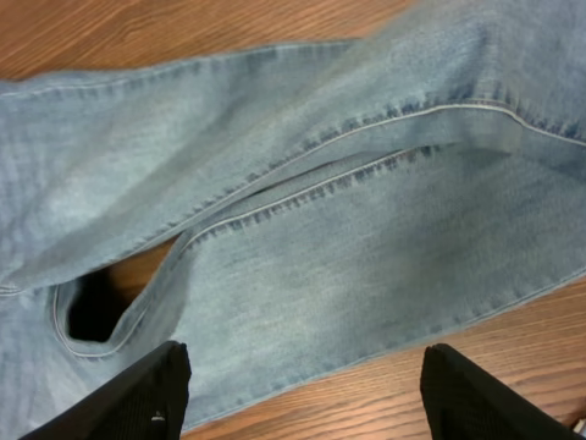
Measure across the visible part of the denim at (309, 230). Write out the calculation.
Real size ≈ 27.6 cm
Edges: (281, 45), (332, 371)
Size in pixels = √((332 − 281)² + (371 − 45)²) = 330 px
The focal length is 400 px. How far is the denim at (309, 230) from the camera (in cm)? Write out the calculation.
Depth = focal length × real size ÷ size in pixels = 400 × 27.6 ÷ 330 = 33.5 cm
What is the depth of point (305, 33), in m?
0.306
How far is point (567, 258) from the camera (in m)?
0.285
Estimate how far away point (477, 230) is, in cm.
29.7
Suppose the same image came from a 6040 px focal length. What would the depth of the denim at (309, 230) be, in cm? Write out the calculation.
Depth = focal length × real size ÷ size in pixels = 6040 × 27.6 ÷ 330 = 505.2 cm
